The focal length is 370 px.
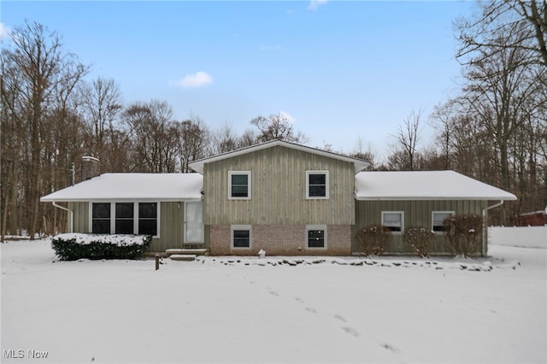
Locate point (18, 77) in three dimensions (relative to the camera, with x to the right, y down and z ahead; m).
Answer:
(-17.78, -7.30, 25.61)

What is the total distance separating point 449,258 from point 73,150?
2885 centimetres

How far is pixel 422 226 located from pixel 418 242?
1.14 m

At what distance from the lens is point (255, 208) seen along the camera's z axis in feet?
50.9

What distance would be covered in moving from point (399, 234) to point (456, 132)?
21800 millimetres

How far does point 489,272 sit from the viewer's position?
41.0 ft

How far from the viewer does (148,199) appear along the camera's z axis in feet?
52.9

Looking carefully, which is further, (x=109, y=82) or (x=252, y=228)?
(x=109, y=82)

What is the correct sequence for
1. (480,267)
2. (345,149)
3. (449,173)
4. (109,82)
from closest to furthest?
(480,267)
(449,173)
(109,82)
(345,149)

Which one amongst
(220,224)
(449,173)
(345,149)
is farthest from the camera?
(345,149)

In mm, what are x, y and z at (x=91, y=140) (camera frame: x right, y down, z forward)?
(-15671, -3577, 31703)

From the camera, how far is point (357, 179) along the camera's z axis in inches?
707

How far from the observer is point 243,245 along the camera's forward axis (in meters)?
15.8

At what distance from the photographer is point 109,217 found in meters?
16.5

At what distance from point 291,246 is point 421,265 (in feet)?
16.9

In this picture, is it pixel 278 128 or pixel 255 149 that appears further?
pixel 278 128

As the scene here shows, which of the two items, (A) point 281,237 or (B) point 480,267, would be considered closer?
(B) point 480,267

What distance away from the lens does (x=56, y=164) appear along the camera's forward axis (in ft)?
96.8

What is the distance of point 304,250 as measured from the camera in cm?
1554

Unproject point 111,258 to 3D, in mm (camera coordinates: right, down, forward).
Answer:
(-6733, 3180, 15273)

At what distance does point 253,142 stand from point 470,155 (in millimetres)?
20454

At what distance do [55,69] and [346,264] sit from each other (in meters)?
26.2

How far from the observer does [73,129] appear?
97.3 feet
